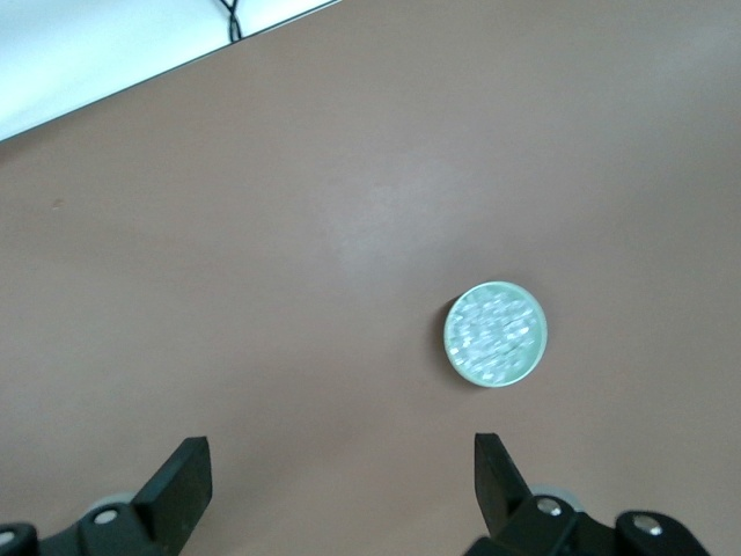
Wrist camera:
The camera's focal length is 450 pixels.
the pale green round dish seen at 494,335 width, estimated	13.6cm
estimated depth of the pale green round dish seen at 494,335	58.8cm
